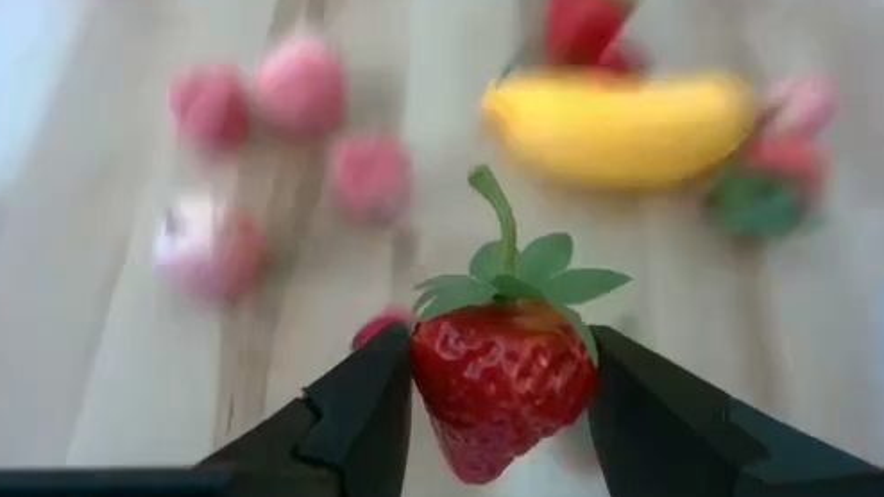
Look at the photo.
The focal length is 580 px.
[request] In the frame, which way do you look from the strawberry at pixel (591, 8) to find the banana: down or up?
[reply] Down
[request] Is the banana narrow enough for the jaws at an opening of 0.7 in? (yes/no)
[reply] No
